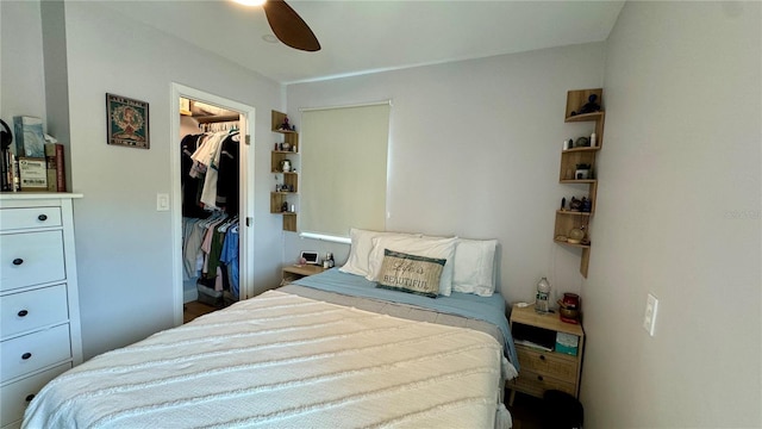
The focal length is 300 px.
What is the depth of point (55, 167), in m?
1.760
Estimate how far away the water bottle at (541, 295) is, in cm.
216.8
